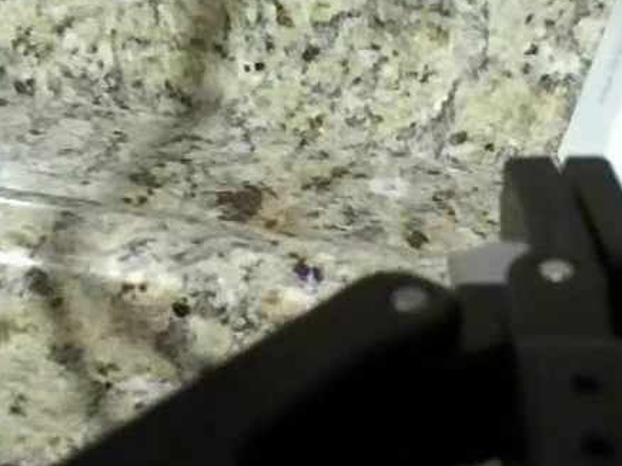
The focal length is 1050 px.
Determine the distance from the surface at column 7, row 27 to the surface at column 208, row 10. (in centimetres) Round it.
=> 7 centimeters.
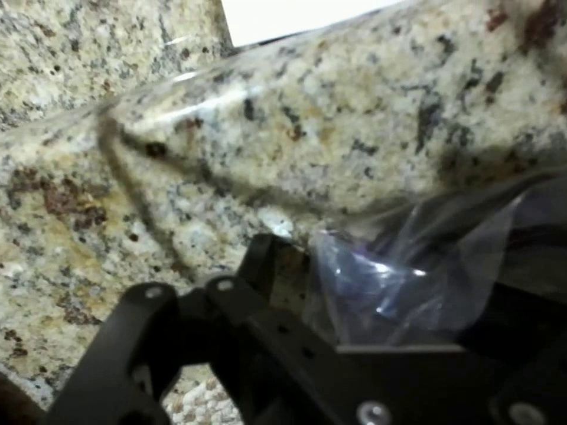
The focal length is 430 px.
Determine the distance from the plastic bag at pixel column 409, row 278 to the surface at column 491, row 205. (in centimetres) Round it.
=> 4 centimeters.
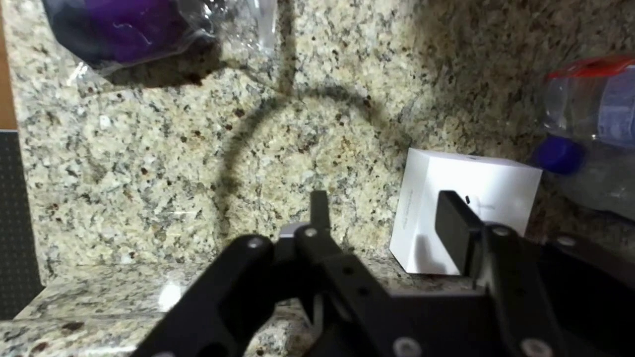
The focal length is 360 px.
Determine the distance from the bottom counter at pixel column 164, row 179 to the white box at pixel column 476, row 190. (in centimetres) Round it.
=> 26 centimeters.
